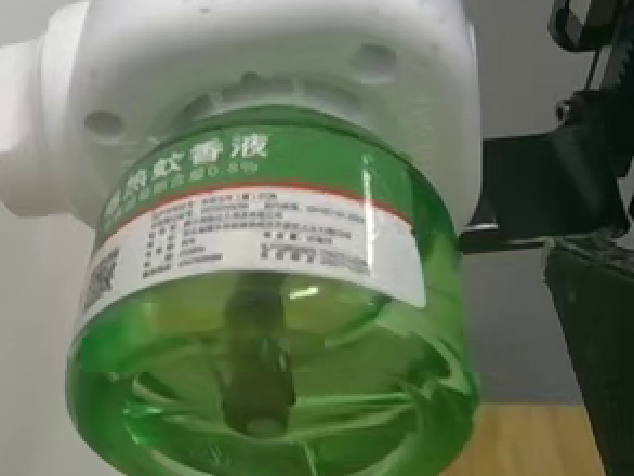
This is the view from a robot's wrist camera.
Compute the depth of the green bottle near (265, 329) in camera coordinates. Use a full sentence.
From the lens, the green bottle near (265, 329) is about 8.0 cm away.

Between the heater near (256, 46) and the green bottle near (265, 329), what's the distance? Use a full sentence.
Taking depth into account, the heater near (256, 46) and the green bottle near (265, 329) are 3.1 cm apart.

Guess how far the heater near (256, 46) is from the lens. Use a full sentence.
The distance between the lens and the heater near (256, 46) is 9.2 cm.

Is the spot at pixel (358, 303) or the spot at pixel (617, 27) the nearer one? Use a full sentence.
Looking at the spot at pixel (358, 303) and the spot at pixel (617, 27), what sits nearer the lens is the spot at pixel (358, 303).

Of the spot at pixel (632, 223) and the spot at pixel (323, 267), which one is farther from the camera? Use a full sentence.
Of the two, the spot at pixel (323, 267) and the spot at pixel (632, 223), the farther is the spot at pixel (632, 223).

